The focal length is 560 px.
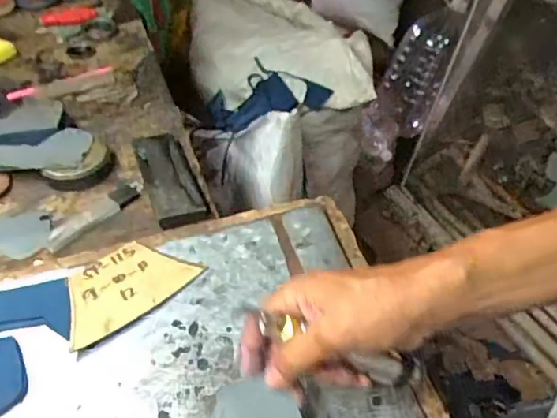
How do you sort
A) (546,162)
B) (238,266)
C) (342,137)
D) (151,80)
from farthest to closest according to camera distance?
1. (546,162)
2. (342,137)
3. (151,80)
4. (238,266)

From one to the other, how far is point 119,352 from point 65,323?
0.181ft

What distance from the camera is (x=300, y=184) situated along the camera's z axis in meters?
1.038

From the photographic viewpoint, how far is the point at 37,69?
33.80 inches

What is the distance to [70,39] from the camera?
90.8cm

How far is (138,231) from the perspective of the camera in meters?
0.585

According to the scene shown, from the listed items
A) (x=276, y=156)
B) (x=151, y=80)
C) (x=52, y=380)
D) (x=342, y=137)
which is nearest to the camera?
(x=52, y=380)

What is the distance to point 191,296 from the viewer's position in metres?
0.488

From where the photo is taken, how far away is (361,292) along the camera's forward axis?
352 mm

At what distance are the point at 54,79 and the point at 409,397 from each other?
2.217 feet

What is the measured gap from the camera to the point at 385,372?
0.400m

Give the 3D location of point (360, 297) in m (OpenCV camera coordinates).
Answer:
(0.051, 0.055, 0.351)

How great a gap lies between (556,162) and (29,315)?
154.9 cm

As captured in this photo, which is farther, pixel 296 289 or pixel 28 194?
pixel 28 194

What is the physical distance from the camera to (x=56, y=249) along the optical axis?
1.855 ft

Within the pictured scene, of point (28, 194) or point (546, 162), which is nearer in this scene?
point (28, 194)

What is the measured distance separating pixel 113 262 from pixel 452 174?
61.02 inches

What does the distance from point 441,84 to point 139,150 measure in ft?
4.141

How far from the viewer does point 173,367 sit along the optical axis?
1.461 feet

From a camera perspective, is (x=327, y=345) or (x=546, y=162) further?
(x=546, y=162)

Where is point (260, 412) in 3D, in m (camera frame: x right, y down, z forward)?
(-0.011, 0.131, 0.362)

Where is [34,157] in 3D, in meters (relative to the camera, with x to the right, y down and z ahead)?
(-0.271, -0.057, 0.625)

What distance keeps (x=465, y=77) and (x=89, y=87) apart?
1239mm
